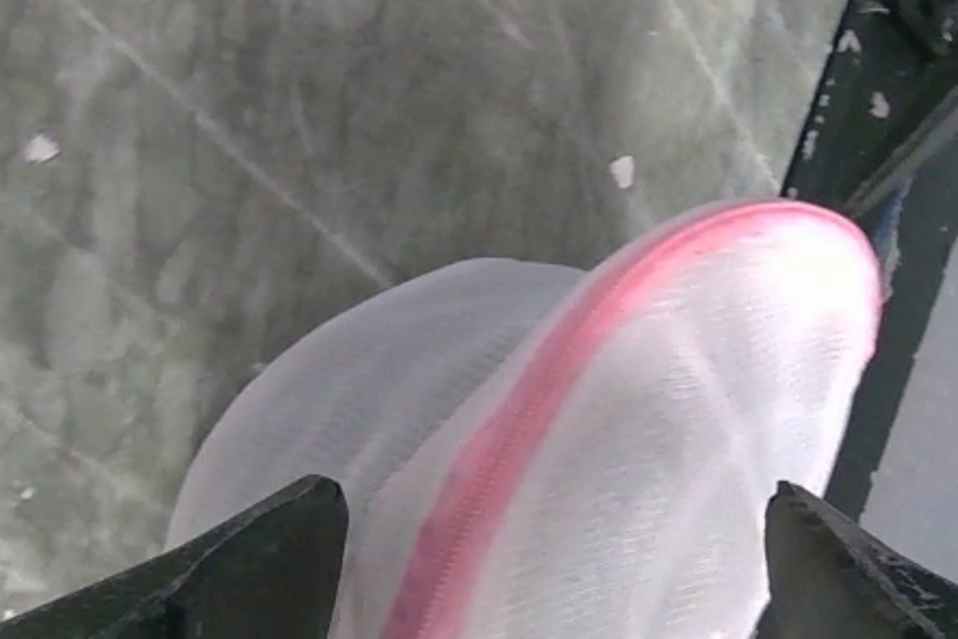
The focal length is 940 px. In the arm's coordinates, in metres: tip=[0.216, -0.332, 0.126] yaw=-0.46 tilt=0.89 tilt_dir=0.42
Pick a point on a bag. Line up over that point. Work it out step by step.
Bag: at (584, 510)
Going straight down, the gripper lands at: (551, 494)
Offset right in the picture ≈ 0.004 m
Offset up in the picture ≈ -0.002 m
Picture right, in the arm's axes = (cos(yaw), sin(yaw)) = (cos(-0.46), sin(-0.46)) = (0.896, -0.444)
Picture up, in the arm's axes = (-sin(yaw), cos(yaw)) = (0.444, 0.896)
Move = offset right · picture right + offset up · picture up = 0.004 · (0.896, -0.444) + (-0.002) · (0.444, 0.896) = (0.003, -0.004) m
Target = tip + move = (0.216, -0.332) + (0.003, -0.004) = (0.219, -0.336) m
Distance to move = √(0.003² + (-0.004)²) = 0.005 m
Lined up to begin with (within 0.02 m)? 0.005 < 0.02, so yes
